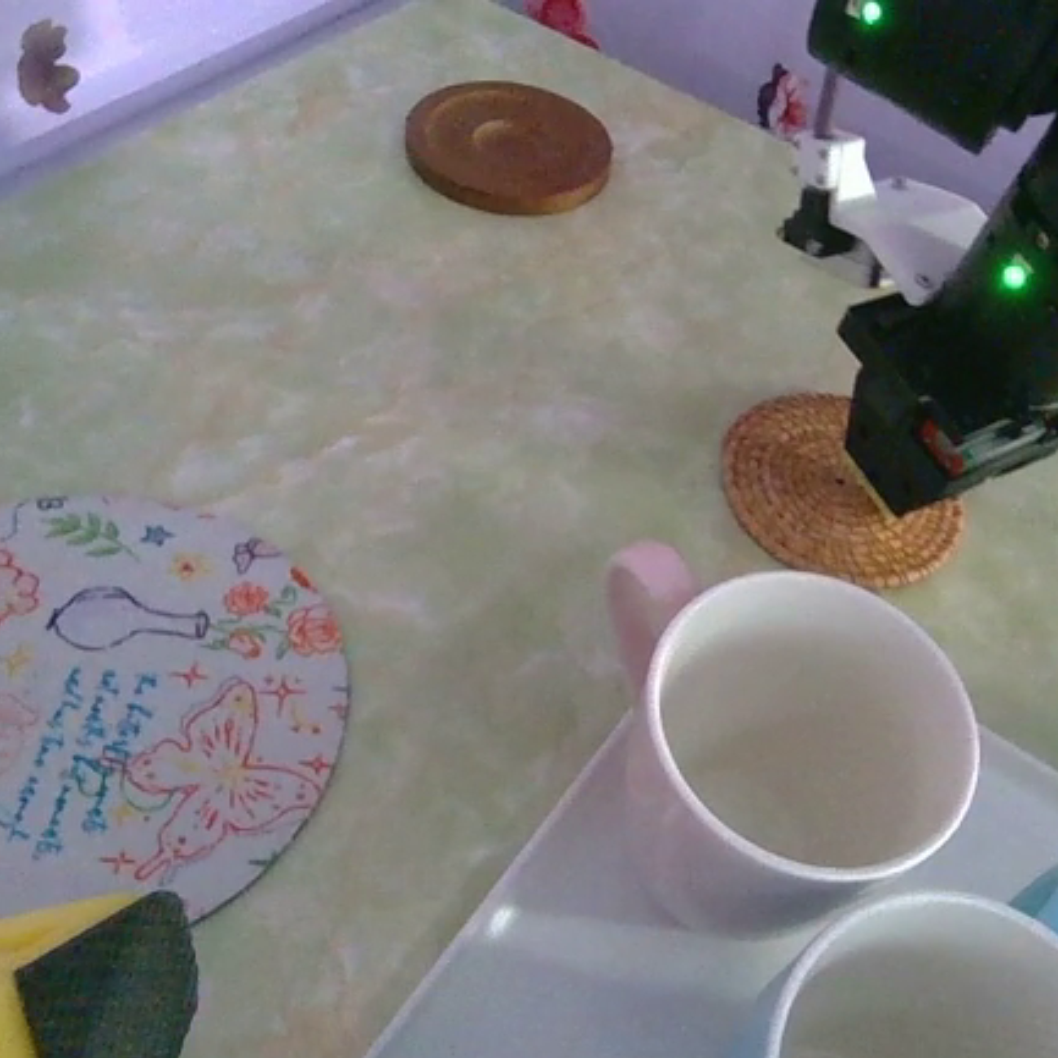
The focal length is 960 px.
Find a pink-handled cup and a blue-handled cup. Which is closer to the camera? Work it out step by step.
Pink-handled cup: pixel (800, 734), depth ≈ 29.3 cm
Blue-handled cup: pixel (959, 1051), depth ≈ 23.6 cm
Comparison: 23.6 < 29.3
Closer to the camera: blue-handled cup
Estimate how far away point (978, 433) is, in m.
0.301
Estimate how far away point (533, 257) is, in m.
0.473
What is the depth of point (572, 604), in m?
0.361
